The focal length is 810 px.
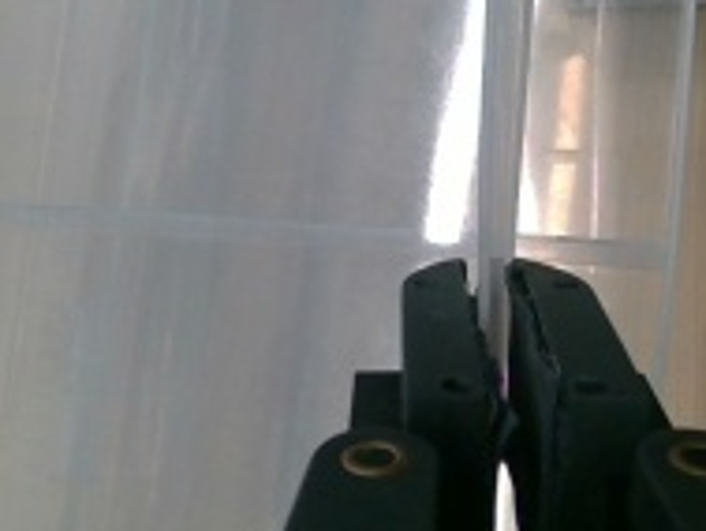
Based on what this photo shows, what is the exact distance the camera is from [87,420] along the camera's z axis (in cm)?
21.3

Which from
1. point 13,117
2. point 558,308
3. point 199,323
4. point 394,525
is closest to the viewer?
point 394,525

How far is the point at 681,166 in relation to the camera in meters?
0.256

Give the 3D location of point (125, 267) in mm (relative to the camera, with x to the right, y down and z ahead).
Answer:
(-58, 1, 211)

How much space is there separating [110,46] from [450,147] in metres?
0.098

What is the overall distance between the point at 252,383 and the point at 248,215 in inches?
1.59

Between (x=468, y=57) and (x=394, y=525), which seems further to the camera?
(x=468, y=57)

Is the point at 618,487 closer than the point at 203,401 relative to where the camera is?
Yes

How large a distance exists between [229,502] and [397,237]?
76mm

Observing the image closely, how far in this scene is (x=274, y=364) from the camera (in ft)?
0.633

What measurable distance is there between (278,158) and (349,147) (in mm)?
18

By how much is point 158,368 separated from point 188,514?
0.120ft

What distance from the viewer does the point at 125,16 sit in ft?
0.710

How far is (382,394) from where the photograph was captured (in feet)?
0.311

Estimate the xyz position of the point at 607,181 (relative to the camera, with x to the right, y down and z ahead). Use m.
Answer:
(0.086, -0.028, 0.270)

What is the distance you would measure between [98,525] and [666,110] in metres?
0.213

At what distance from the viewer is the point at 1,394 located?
0.224 meters

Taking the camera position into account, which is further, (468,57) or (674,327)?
(674,327)

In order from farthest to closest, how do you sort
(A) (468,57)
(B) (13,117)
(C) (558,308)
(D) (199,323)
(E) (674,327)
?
(E) (674,327) → (B) (13,117) → (D) (199,323) → (A) (468,57) → (C) (558,308)

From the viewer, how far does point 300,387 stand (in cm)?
19.0

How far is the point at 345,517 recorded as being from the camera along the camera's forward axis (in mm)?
66

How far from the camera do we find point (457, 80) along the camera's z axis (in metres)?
0.181

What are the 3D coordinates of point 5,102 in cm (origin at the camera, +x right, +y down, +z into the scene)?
(-9.5, -4.4, 22.9)
